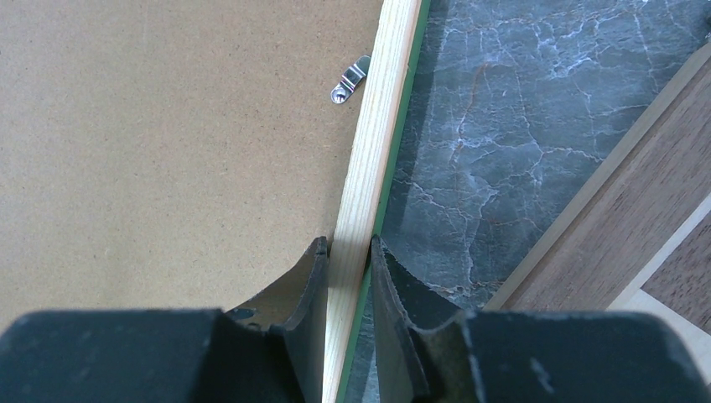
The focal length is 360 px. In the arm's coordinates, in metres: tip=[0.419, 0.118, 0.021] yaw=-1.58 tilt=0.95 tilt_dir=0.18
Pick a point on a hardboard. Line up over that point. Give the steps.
Hardboard: pixel (176, 132)
Where the gripper would land: (350, 244)
Error right in the image ≈ -0.092 m
Error up in the image ≈ 0.054 m
Image right, in the arm's axes = (cos(yaw), sin(yaw)) = (cos(-1.58), sin(-1.58)) = (-0.009, -1.000)
Image up, in the arm's axes = (-sin(yaw), cos(yaw)) = (1.000, -0.009)
Move = error right * image right + error up * image up = -0.092 * (-0.009, -1.000) + 0.054 * (1.000, -0.009) = (0.055, 0.092) m
New position = tip + move = (0.419, 0.118) + (0.055, 0.092) = (0.474, 0.210) m
Distance to move = sqrt(0.055^2 + 0.092^2) = 0.107 m
Lined up to begin with (within 0.02 m)? 0.107 >= 0.02, so no
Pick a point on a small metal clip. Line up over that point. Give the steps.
Small metal clip: pixel (356, 71)
Where the gripper would land: (350, 244)
Error right in the image ≈ 0.002 m
Error up in the image ≈ 0.073 m
Image right, in the arm's axes = (cos(yaw), sin(yaw)) = (cos(-1.58), sin(-1.58)) = (-0.009, -1.000)
Image up, in the arm's axes = (-sin(yaw), cos(yaw)) = (1.000, -0.009)
Move = error right * image right + error up * image up = 0.002 * (-0.009, -1.000) + 0.073 * (1.000, -0.009) = (0.073, -0.003) m
New position = tip + move = (0.419, 0.118) + (0.073, -0.003) = (0.492, 0.115) m
Distance to move = sqrt(0.073^2 + (-0.003)^2) = 0.073 m
Lined up to begin with (within 0.02 m)? 0.073 >= 0.02, so no
